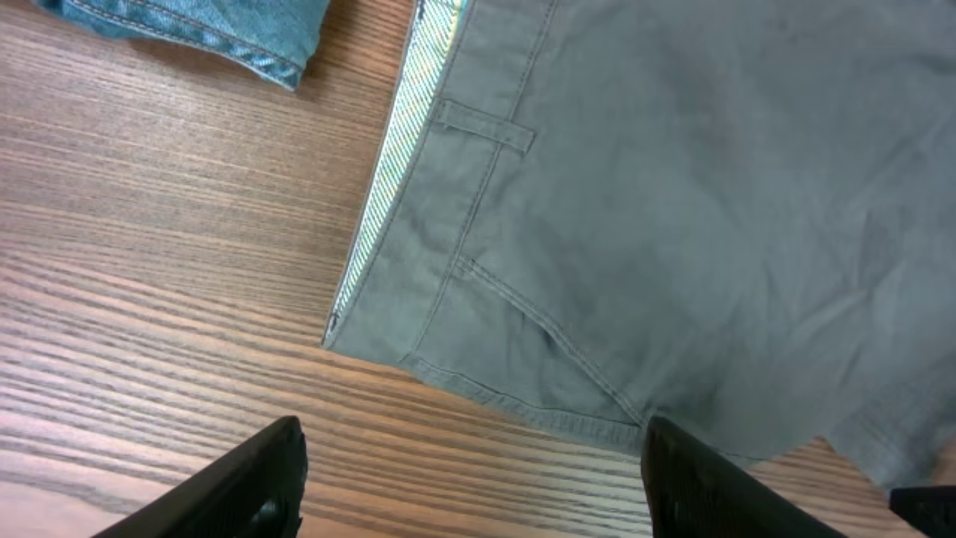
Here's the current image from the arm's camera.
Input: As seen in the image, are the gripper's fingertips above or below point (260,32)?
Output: below
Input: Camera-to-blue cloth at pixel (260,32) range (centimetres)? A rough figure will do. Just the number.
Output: 18
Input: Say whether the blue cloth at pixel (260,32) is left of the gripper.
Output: yes
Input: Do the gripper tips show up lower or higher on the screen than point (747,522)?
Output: higher
